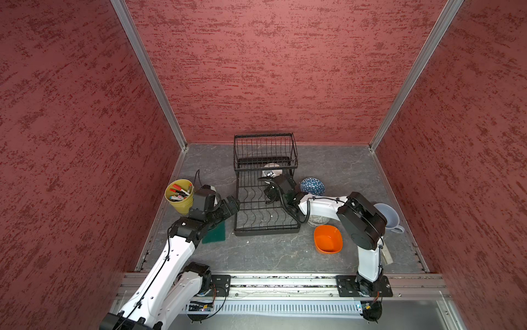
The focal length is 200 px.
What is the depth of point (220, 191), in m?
1.027
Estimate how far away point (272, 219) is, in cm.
92.7
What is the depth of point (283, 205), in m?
0.727
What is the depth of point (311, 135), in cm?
121.6
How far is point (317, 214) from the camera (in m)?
0.647
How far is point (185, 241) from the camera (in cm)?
51.1
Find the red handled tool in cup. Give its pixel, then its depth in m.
(180, 191), 0.890 m
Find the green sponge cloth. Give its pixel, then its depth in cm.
(216, 233), 87.8 cm
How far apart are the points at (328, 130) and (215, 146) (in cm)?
69.2
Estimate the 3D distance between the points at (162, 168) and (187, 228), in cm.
63.7
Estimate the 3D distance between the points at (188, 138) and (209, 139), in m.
0.137
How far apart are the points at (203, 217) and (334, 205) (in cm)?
38.4
